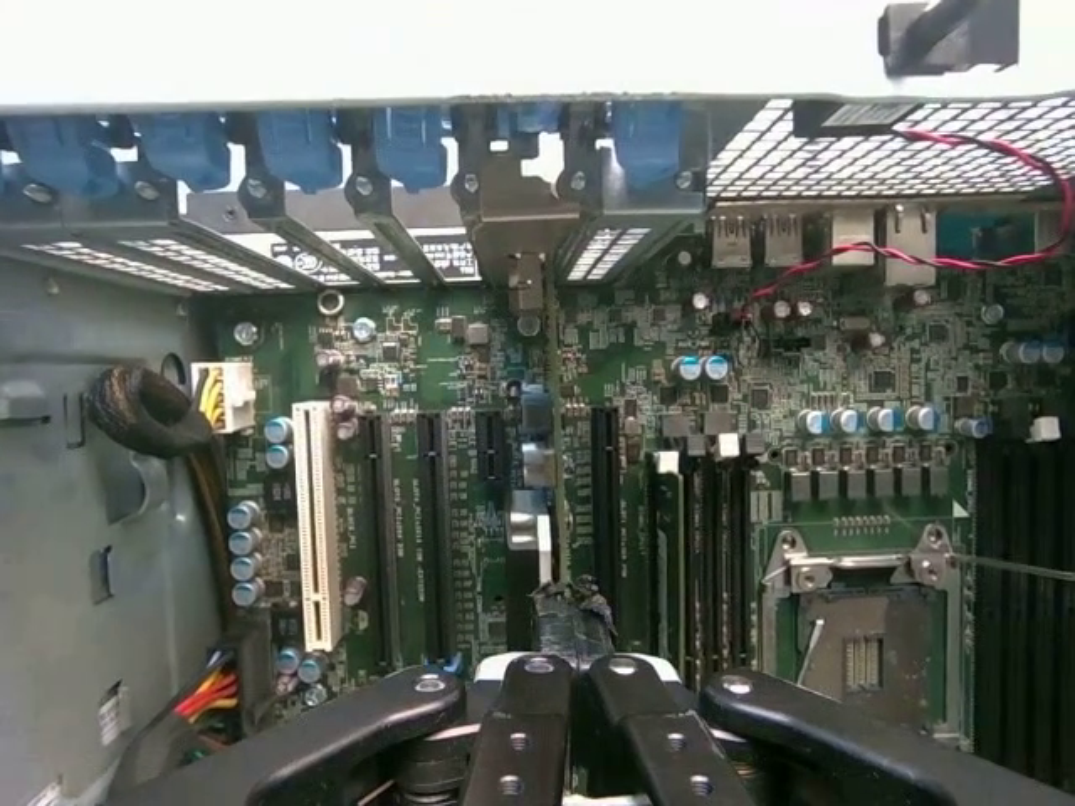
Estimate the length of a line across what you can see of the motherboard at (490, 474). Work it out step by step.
Real size ≈ 27.6 cm
Endpoints: (227, 463), (975, 496)
Size in pixels = √((975 − 227)² + (496 − 463)²) = 749 px
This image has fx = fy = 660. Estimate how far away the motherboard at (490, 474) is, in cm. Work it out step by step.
Depth = focal length × real size / size in pixels = 660 × 27.6 / 749 = 24.3 cm
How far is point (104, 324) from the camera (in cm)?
18.2
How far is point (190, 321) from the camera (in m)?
0.227
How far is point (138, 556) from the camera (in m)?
0.194
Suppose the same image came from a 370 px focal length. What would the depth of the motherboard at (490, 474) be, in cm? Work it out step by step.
Depth = focal length × real size / size in pixels = 370 × 27.6 / 749 = 13.6 cm
